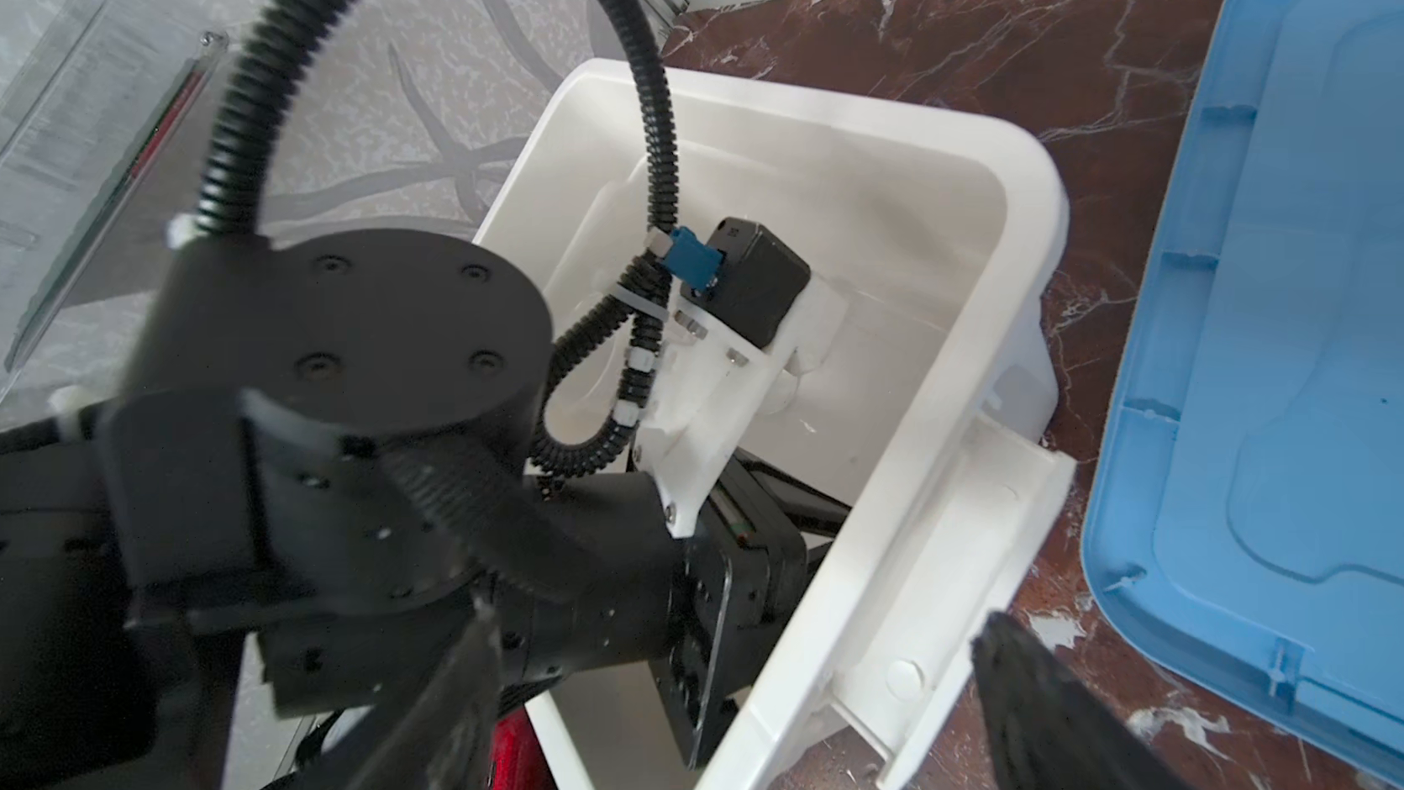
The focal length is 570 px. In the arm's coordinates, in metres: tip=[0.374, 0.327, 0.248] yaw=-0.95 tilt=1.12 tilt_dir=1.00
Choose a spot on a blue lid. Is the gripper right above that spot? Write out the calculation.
Blue lid: at (1307, 554)
Going straight down, the gripper lands at: (917, 643)
Offset right in the picture ≈ 0.101 m
Offset up in the picture ≈ 0.027 m
Picture right, in the arm's axes = (cos(yaw), sin(yaw)) = (cos(-0.95), sin(-0.95)) = (0.582, -0.813)
Picture up, in the arm's axes = (-sin(yaw), cos(yaw)) = (0.813, 0.582)
Move = offset right × picture right + offset up × picture up = 0.101 × (0.582, -0.813) + 0.027 × (0.813, 0.582) = (0.081, -0.066) m
New position = tip + move = (0.374, 0.327) + (0.081, -0.066) = (0.455, 0.261) m
Length of the move = √(0.081² + (-0.066)²) = 0.104 m
Lined up (within 0.02 m)? 0.104 ≥ 0.02, so no
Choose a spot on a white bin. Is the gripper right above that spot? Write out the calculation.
White bin: at (910, 197)
Going straight down, the gripper lands at: (917, 643)
Offset right in the picture ≈ 0.018 m
Offset up in the picture ≈ 0.144 m
Picture right, in the arm's axes = (cos(yaw), sin(yaw)) = (cos(-0.95), sin(-0.95)) = (0.582, -0.813)
Picture up, in the arm's axes = (-sin(yaw), cos(yaw)) = (0.813, 0.582)
Move = offset right × picture right + offset up × picture up = 0.018 × (0.582, -0.813) + 0.144 × (0.813, 0.582) = (0.128, 0.069) m
New position = tip + move = (0.374, 0.327) + (0.128, 0.069) = (0.502, 0.396) m
Length of the move = √(0.128² + 0.069²) = 0.145 m
Lined up (within 0.02 m)? 0.145 ≥ 0.02, so no
